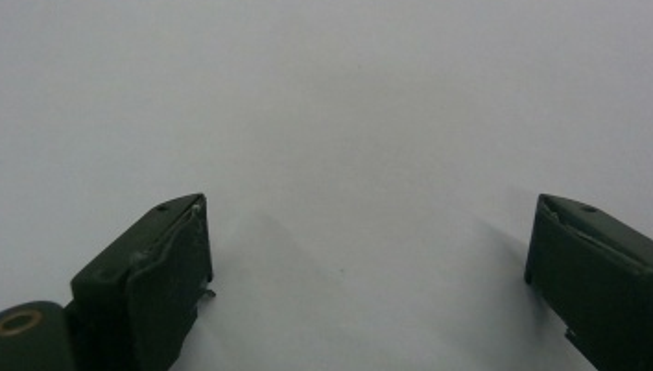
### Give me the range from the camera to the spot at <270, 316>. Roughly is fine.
I'd estimate 4 in.

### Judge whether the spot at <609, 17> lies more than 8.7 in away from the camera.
no

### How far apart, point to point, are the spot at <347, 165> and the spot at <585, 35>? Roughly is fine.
I'd say 4 in.

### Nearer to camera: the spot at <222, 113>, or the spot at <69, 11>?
The spot at <222, 113> is closest.

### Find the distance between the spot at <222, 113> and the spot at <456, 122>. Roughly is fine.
~3 in

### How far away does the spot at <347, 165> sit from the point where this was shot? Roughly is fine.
5 in or so.

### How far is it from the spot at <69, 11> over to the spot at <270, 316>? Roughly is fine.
About 6 in, straight-line.

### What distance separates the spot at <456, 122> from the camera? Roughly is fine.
Estimated at 5 in.

